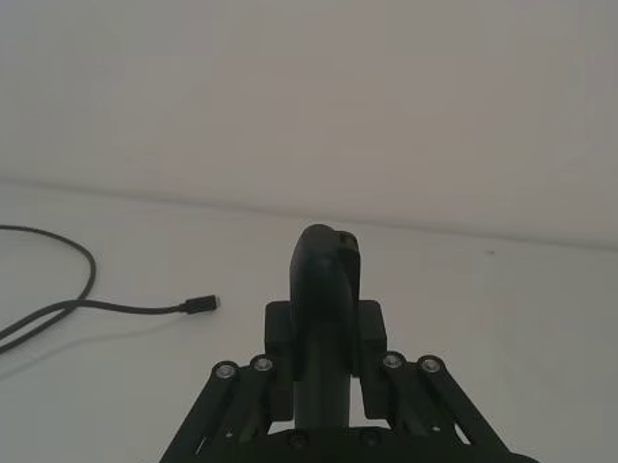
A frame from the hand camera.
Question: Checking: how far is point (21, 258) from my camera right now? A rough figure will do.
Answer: I'd say 50 cm.

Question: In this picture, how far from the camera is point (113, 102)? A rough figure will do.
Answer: 59 cm or so.

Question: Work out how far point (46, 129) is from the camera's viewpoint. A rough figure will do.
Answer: 63 cm, roughly.

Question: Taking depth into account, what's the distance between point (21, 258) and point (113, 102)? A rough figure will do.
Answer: Around 20 cm, point to point.

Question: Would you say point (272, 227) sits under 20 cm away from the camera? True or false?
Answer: False

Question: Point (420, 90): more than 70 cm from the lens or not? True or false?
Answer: False

